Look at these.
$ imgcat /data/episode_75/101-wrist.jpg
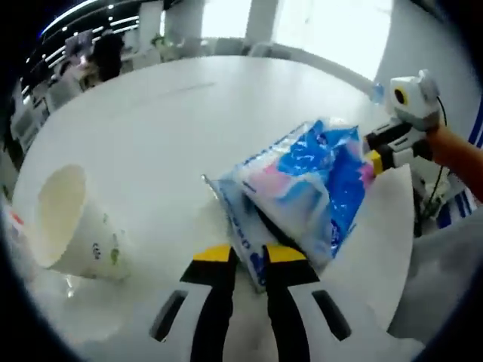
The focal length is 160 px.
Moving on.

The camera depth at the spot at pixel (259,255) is 11 cm.
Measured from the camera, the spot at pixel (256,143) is 22 cm away.
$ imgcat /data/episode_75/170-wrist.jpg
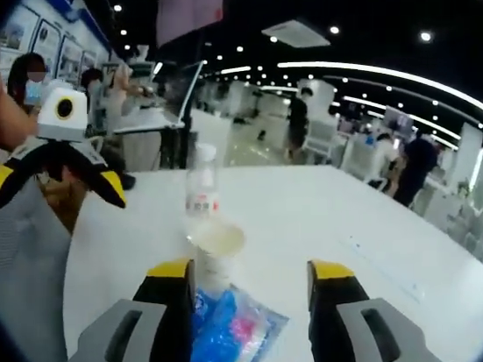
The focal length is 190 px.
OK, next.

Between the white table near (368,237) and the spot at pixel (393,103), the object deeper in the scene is the spot at pixel (393,103).
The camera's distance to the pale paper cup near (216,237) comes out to 24 cm.
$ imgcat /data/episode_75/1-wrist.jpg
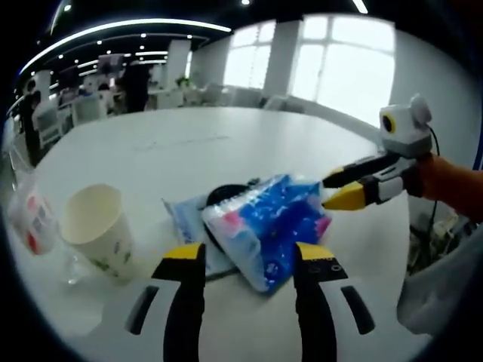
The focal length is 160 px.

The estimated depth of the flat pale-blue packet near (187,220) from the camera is 18 cm.
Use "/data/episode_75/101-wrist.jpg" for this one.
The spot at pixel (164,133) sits 21 cm from the camera.
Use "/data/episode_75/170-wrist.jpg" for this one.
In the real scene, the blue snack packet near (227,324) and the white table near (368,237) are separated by 45 cm, point to point.
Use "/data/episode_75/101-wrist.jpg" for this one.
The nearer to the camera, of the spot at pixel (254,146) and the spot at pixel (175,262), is the spot at pixel (175,262).
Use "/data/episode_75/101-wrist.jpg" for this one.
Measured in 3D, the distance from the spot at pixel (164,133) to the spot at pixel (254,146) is 14 cm.
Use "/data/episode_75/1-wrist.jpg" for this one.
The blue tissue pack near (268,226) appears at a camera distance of 15 cm.
